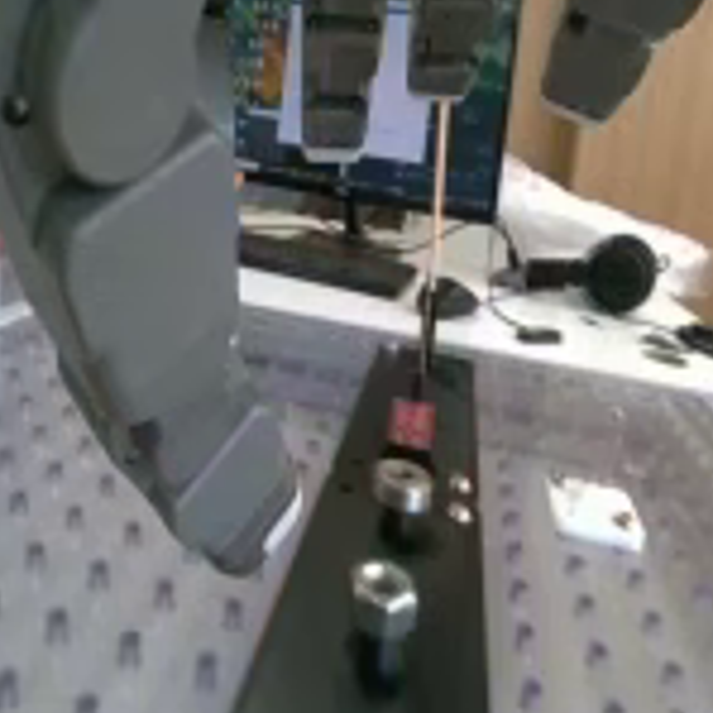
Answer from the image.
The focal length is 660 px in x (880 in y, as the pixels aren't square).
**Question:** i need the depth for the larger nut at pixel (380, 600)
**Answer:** Around 19.2 cm.

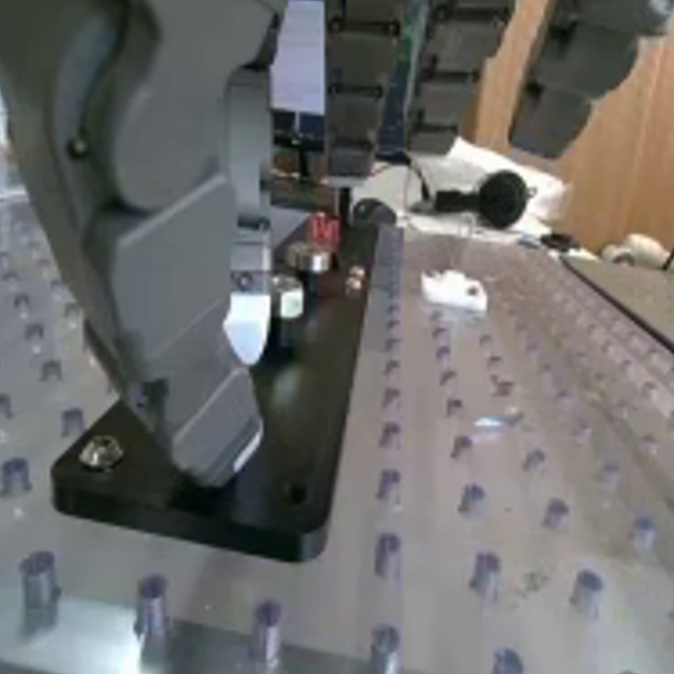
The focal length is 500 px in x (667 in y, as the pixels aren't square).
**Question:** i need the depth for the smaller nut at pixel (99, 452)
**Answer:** Around 12.8 cm.

